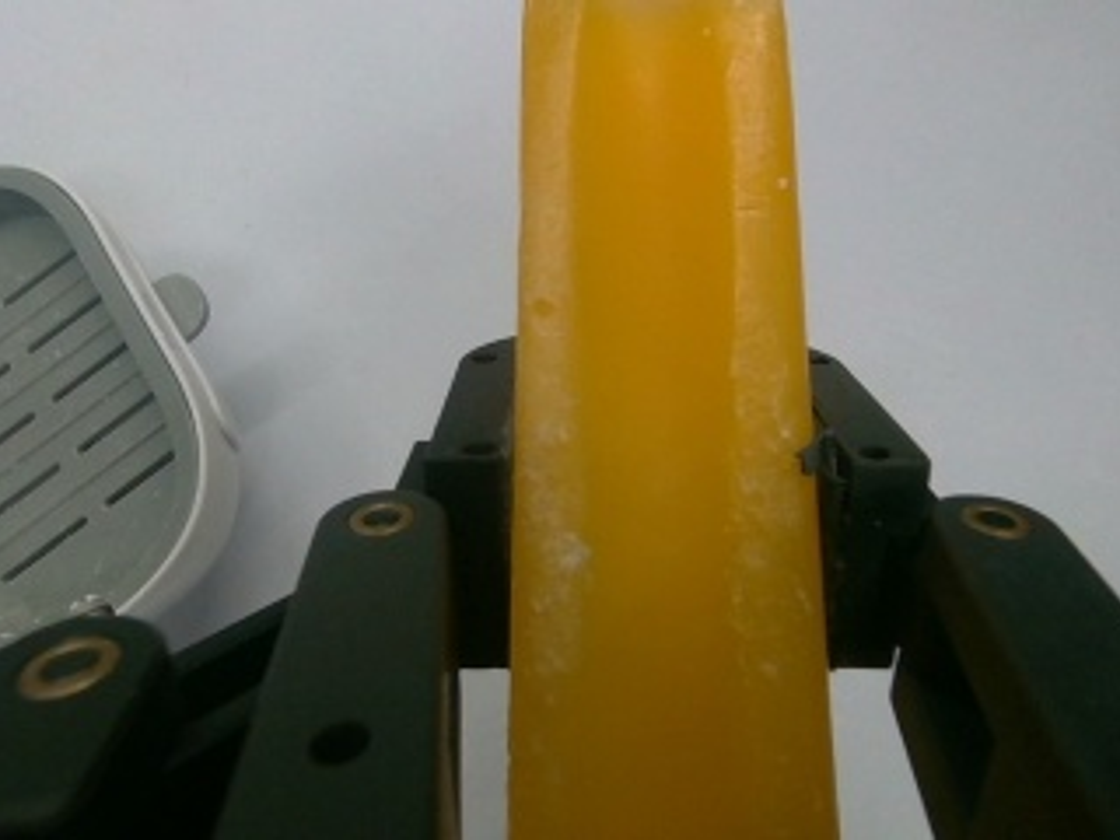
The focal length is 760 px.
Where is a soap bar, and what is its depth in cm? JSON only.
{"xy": [670, 747], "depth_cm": 7.4}
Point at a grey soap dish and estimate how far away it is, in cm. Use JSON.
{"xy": [47, 463], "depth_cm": 19.0}
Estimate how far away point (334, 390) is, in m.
0.24
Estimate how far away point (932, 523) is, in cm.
7.6
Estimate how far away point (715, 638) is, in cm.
7.6
